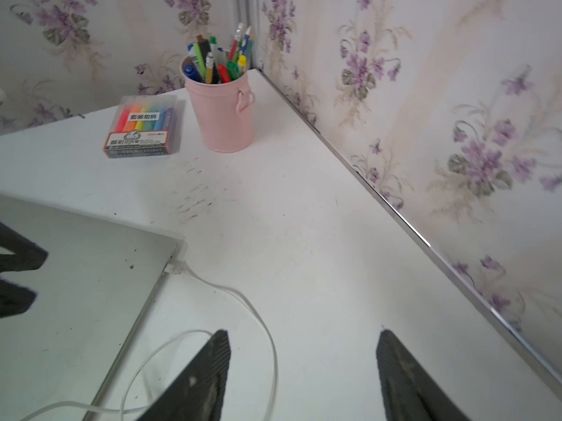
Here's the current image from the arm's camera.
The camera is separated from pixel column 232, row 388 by 24.9 centimetres.
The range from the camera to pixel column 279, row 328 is 28.2 centimetres.
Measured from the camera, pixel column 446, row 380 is 26.0 centimetres away.
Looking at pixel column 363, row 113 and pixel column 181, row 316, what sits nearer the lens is pixel column 181, row 316.
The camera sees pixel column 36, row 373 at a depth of 24.9 centimetres.
